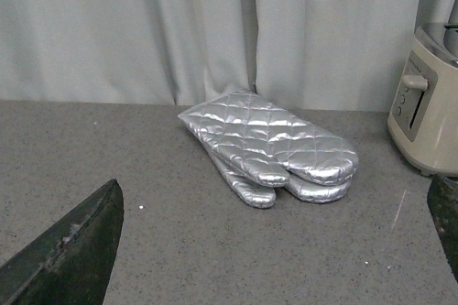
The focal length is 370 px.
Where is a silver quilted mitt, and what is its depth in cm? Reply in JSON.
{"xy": [254, 140], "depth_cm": 55.5}
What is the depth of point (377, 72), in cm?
64.7
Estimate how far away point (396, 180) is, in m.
0.533
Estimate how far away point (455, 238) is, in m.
0.087
